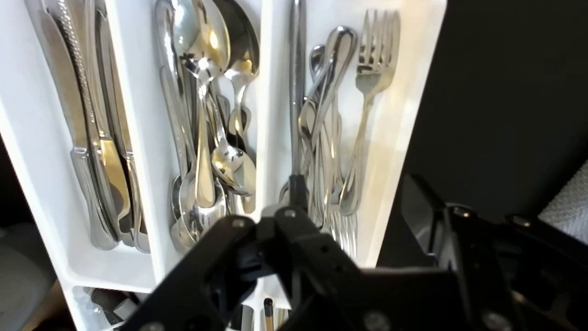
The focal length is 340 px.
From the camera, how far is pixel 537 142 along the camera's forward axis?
26.5cm

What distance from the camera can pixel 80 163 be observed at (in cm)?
29.1

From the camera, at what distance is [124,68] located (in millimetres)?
221

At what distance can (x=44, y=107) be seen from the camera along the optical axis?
26.5 cm

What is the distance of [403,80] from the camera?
8.81 inches

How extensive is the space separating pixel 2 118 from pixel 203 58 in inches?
5.90

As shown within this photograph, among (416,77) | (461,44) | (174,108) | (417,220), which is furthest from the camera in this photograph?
(174,108)

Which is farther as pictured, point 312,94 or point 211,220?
point 211,220

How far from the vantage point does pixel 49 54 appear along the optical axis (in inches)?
9.86

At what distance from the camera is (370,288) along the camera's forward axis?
0.08 m

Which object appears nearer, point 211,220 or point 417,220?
point 417,220

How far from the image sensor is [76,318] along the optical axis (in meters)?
0.35

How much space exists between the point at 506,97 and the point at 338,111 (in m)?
0.12

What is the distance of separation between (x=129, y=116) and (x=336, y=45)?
15.2 cm

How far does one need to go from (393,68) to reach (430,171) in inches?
3.97

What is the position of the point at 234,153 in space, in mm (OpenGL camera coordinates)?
(-51, 10, -273)

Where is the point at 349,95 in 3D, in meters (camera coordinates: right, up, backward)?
(0.039, 0.053, -0.250)

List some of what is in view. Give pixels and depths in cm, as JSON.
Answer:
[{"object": "thin utensil handle", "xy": [297, 83], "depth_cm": 24.8}, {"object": "white cutlery tray", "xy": [400, 124], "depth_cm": 22.3}, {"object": "fork", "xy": [379, 59], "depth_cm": 23.0}]
